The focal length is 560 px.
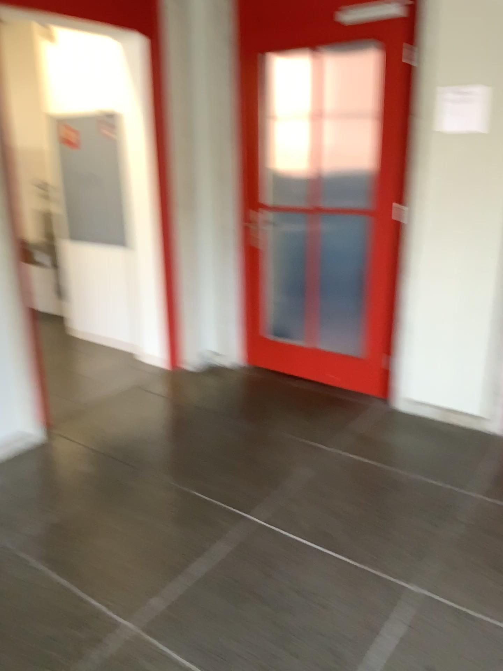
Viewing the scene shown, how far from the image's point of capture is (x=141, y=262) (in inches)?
152

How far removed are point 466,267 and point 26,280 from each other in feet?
7.24

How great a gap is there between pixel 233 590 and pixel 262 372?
6.74ft

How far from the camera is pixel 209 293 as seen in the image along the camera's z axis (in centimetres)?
382

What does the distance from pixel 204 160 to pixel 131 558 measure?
2.42 m

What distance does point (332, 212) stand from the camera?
3309 mm

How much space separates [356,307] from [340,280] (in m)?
0.19

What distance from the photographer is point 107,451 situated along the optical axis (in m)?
2.87

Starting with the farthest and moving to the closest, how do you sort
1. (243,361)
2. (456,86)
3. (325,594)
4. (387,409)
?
(243,361), (387,409), (456,86), (325,594)

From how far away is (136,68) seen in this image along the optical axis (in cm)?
344

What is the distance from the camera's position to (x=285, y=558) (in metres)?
2.09

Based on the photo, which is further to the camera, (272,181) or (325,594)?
(272,181)

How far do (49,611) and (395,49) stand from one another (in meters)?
2.92

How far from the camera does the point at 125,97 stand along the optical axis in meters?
3.59

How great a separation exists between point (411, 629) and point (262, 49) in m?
3.05

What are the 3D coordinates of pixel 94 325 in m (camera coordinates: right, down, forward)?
(-1.29, -0.07, 4.58)

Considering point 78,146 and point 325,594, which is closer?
point 325,594

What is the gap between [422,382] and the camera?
125 inches

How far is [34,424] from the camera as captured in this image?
2.93 m

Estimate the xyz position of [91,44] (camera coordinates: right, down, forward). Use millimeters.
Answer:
(-1073, -1927, 3754)

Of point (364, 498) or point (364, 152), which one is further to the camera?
point (364, 152)

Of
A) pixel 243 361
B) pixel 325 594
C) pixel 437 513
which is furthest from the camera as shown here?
pixel 243 361

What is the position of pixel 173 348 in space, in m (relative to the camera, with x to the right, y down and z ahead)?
(-0.55, 0.11, 3.92)
